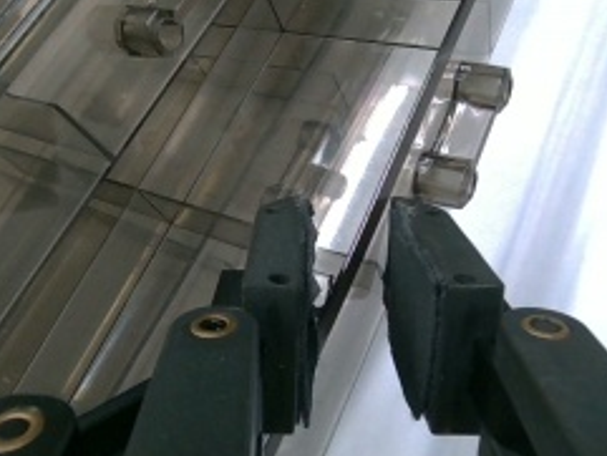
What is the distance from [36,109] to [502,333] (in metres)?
0.090

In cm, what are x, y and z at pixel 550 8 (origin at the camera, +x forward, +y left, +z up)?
(18.8, -8.5, 7.6)

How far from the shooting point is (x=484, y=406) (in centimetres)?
7.5

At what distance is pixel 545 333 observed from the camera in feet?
0.230

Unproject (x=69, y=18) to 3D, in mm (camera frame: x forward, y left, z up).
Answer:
(103, 44, 39)

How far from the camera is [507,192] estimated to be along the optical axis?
0.161 m

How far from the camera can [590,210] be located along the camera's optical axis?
0.149 m

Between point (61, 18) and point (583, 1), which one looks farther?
point (583, 1)

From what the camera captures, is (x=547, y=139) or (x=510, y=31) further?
(x=510, y=31)

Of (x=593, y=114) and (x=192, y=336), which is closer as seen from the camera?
(x=192, y=336)

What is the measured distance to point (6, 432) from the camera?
5.8 cm

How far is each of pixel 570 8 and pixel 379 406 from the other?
14.7 cm

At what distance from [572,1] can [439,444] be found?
153mm

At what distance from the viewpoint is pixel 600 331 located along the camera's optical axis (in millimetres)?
134

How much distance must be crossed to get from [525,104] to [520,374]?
0.130m

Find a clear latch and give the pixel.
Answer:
[454,127]

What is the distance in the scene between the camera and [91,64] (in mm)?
110

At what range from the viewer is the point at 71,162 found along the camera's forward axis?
11.2 centimetres
